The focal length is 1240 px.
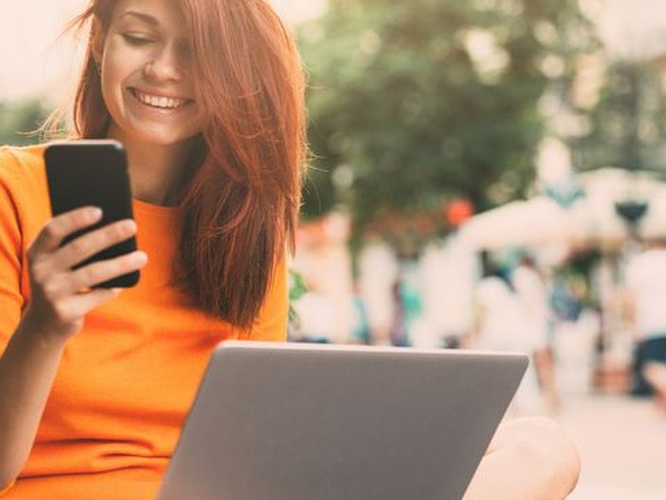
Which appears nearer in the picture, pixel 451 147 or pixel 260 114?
pixel 260 114

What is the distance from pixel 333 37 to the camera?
2330 centimetres

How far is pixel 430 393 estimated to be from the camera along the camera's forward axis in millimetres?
1737

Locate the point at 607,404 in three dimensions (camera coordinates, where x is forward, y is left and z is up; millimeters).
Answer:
(15314, -3382, -1902)

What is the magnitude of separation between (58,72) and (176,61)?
224 cm

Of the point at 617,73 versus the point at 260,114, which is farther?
the point at 617,73

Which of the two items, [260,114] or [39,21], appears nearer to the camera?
[260,114]

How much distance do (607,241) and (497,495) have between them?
19.5 m

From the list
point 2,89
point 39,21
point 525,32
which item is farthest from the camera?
point 39,21

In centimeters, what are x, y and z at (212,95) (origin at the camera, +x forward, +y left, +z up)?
(210, 20, 26)

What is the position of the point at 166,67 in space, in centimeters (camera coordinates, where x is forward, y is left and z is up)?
(206, 28, 30)

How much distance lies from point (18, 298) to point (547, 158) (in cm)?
2819

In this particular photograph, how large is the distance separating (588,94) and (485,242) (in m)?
9.03

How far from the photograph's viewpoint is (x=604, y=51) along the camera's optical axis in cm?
2433

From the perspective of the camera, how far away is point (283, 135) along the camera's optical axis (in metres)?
2.23

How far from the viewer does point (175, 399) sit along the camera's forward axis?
208 centimetres

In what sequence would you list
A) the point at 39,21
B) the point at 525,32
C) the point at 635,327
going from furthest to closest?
the point at 39,21, the point at 525,32, the point at 635,327

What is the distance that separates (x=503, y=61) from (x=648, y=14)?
685 cm

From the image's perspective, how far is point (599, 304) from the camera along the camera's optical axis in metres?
26.6

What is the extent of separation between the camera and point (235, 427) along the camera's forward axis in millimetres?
1590

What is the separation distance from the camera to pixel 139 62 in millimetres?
2076

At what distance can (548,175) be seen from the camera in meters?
27.0

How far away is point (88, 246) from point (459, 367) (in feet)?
1.76
